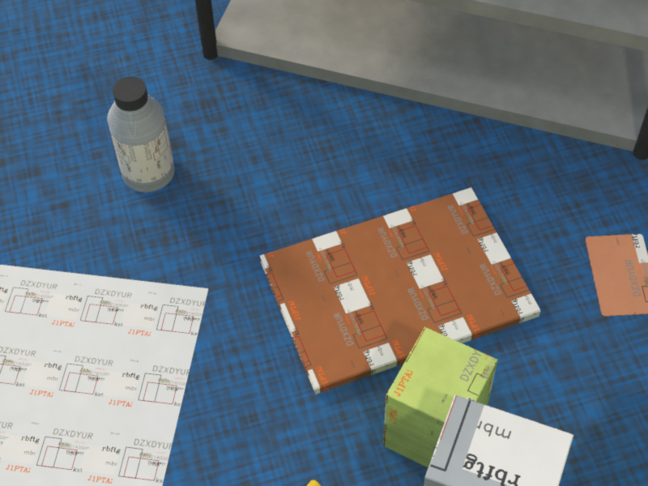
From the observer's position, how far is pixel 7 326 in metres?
1.042

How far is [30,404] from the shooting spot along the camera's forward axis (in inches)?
39.32

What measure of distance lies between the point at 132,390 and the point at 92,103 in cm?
33.5

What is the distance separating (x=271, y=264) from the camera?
1063 millimetres

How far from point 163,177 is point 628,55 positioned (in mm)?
491

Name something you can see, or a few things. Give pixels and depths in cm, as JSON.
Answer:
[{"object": "card", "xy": [620, 273], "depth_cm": 106.3}, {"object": "book", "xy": [395, 287], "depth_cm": 104.7}]

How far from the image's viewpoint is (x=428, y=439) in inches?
36.08

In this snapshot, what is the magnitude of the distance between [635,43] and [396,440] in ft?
1.344

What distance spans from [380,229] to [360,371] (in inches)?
5.90

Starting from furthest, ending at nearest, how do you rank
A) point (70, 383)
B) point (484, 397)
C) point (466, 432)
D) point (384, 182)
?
point (384, 182) > point (70, 383) > point (484, 397) > point (466, 432)

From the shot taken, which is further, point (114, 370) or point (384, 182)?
point (384, 182)

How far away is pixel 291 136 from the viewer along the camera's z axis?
3.808ft

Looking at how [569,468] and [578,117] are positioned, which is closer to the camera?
[569,468]

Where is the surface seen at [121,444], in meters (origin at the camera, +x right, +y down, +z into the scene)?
(-0.170, 0.169, 0.977)

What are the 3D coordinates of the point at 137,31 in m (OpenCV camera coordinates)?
(-0.200, -0.227, 1.245)

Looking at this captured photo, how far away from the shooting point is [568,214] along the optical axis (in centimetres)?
110.2

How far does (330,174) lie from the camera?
113.3 cm

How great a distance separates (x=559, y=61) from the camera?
3.898ft
